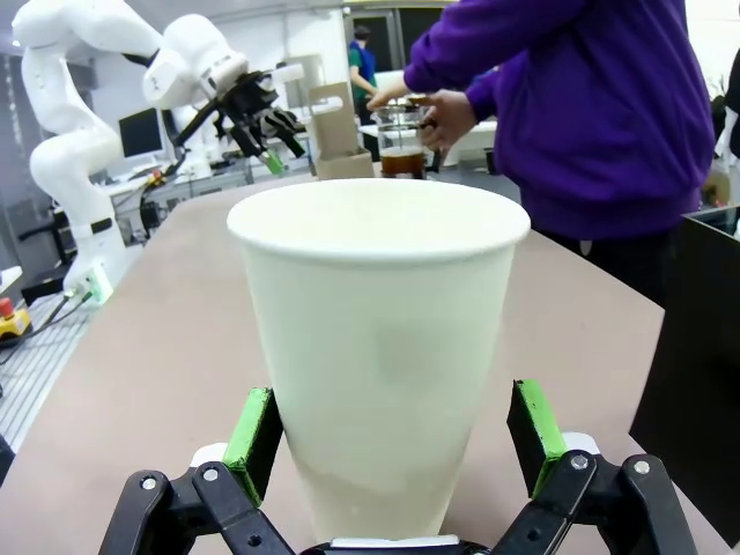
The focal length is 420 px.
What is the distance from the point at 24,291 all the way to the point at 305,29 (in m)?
5.52

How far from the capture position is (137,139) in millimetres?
2816

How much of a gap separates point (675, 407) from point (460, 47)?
46.9 centimetres

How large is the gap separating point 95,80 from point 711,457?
7.34 meters

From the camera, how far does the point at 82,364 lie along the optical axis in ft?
1.20

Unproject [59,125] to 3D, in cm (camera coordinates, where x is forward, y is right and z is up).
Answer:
(69.6, -68.7, 35.6)

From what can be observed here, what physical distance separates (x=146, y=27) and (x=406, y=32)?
6370mm

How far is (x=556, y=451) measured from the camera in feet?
0.32

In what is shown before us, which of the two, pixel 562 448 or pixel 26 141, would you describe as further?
pixel 26 141

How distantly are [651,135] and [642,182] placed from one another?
0.202 ft

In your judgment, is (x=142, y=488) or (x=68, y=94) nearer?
(x=142, y=488)

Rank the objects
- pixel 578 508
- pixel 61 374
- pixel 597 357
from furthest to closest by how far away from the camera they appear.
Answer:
pixel 61 374
pixel 597 357
pixel 578 508

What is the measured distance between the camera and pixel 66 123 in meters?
0.70

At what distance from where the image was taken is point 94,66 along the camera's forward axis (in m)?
4.87

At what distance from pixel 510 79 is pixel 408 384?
2.004 ft

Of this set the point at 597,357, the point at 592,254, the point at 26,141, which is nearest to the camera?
the point at 597,357

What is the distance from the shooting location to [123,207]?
2.20 m

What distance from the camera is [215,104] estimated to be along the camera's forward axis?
61.9 cm

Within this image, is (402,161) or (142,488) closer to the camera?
(142,488)

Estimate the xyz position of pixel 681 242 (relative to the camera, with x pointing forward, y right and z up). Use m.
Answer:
(0.161, 0.149, 0.021)

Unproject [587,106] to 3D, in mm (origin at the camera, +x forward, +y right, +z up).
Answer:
(451, 276, 228)

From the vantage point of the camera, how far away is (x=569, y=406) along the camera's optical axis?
0.25m

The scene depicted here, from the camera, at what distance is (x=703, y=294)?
153 millimetres
